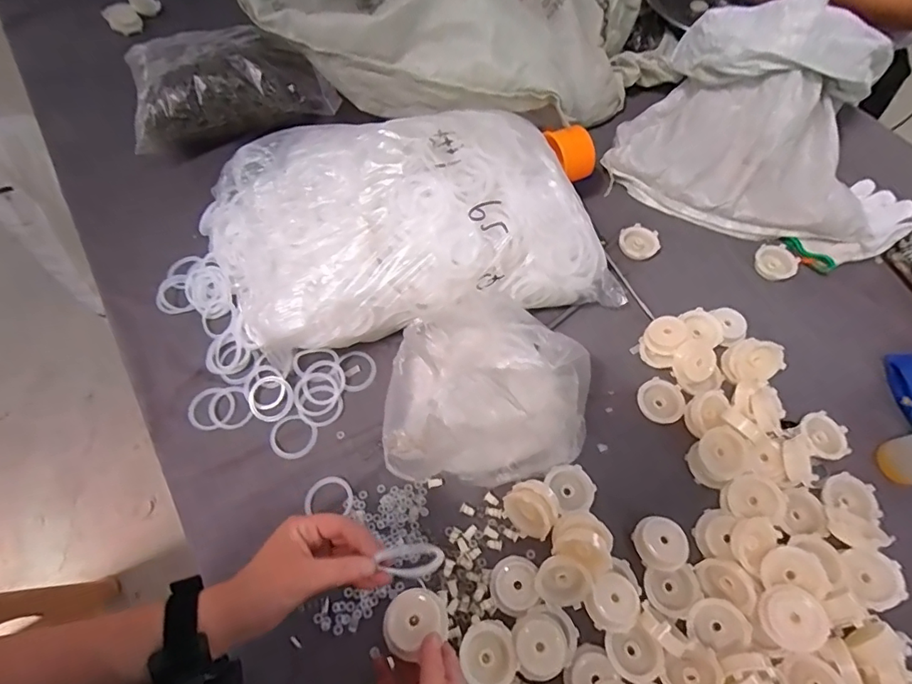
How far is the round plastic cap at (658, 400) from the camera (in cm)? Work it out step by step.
Edge pixels: (636, 400), (685, 400)
Physical size ~ 5.8 cm
Size in the image = 685 - 636 = 49 px
Focal length ~ 500 px
Distance = focal length * physical size / size in the image = 500 * 5.8 / 49 = 59.2 cm
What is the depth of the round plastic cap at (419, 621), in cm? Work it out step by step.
Edge pixels: (415, 588), (415, 663)
Physical size ~ 6.4 cm
Size in the image = 663 - 588 = 75 px
Distance = focal length * physical size / size in the image = 500 * 6.4 / 75 = 42.7 cm
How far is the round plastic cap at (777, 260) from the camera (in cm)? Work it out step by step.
Edge pixels: (754, 261), (800, 261)
Physical size ~ 6.4 cm
Size in the image = 800 - 754 = 46 px
Distance = focal length * physical size / size in the image = 500 * 6.4 / 46 = 69.6 cm
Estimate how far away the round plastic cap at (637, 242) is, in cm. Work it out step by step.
Edge pixels: (618, 242), (660, 242)
Physical size ~ 6.0 cm
Size in the image = 660 - 618 = 42 px
Distance = focal length * physical size / size in the image = 500 * 6.0 / 42 = 71.4 cm
